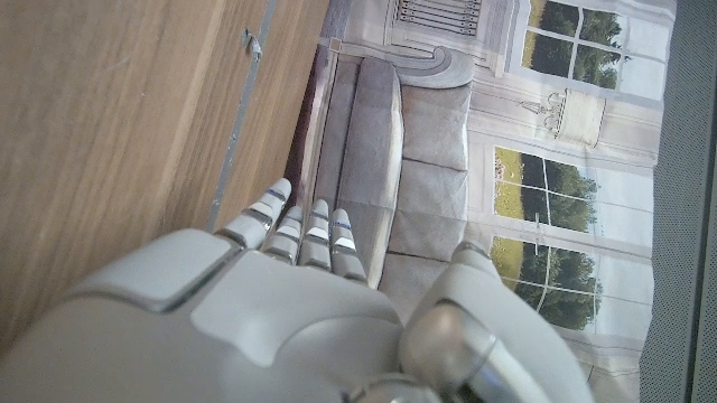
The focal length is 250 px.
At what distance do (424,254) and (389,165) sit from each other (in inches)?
7.57

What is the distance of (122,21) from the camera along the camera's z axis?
0.117m

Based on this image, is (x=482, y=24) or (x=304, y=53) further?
(x=482, y=24)

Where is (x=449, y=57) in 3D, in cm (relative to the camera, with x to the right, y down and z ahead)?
(20.1, -32.1, 56.7)

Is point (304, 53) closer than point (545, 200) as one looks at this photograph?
Yes

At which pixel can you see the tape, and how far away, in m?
(230, 157), 0.259 m

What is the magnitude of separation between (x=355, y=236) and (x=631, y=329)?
659mm

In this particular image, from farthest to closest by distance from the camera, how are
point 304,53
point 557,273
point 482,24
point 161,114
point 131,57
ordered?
point 482,24
point 557,273
point 304,53
point 161,114
point 131,57

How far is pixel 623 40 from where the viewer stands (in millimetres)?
607

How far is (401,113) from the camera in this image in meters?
0.552

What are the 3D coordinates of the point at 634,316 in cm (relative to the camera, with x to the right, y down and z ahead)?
(61.9, 22.3, 56.5)

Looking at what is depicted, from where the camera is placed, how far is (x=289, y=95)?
1.384 ft

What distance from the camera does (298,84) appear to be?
45.8cm

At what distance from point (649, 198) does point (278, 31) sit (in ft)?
2.777

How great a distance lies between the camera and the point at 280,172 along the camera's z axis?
477 mm

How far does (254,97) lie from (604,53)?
812mm

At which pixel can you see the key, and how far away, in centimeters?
(252, 45), 24.7 centimeters

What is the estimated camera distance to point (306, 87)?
0.521m

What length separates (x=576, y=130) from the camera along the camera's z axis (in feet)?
1.980
